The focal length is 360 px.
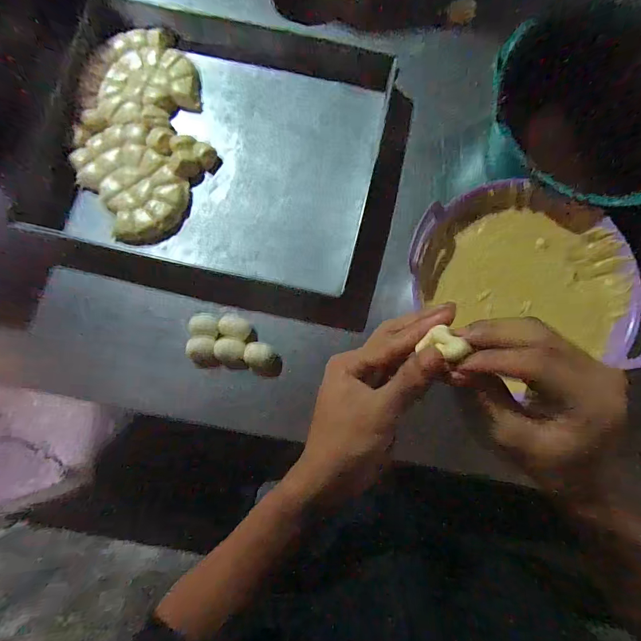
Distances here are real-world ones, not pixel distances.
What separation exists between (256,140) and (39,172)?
12.97 inches

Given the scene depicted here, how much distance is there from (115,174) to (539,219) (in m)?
0.640

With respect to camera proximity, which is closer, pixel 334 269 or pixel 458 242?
pixel 458 242

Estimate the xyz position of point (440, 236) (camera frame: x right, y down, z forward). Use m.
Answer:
(0.163, -0.112, 0.484)

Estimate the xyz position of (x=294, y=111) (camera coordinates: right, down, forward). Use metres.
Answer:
(-0.043, -0.352, 0.639)

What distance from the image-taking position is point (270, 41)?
66.4 centimetres

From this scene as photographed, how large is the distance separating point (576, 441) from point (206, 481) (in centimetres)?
37.4

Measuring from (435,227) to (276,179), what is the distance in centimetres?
29.1

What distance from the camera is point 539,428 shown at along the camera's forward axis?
20.6 cm

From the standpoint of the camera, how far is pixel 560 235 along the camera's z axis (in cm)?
47.5

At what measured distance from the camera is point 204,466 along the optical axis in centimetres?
42.2

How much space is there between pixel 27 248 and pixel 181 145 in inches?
10.93

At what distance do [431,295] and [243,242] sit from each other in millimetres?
311

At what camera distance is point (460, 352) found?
21.7 cm

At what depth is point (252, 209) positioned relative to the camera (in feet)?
2.018

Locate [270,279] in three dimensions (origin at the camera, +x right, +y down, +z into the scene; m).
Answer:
(-0.076, -0.062, 0.568)

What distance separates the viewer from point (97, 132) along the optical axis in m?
0.627

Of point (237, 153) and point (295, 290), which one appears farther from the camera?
point (237, 153)

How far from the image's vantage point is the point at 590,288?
18.15 inches

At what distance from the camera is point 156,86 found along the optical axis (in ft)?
2.097

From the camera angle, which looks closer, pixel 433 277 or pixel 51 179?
pixel 433 277
